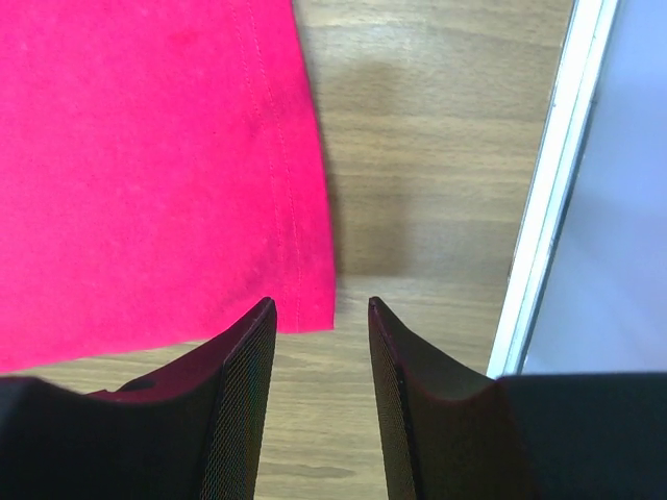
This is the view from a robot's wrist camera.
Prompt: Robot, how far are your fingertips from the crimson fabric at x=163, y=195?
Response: 9.0 cm

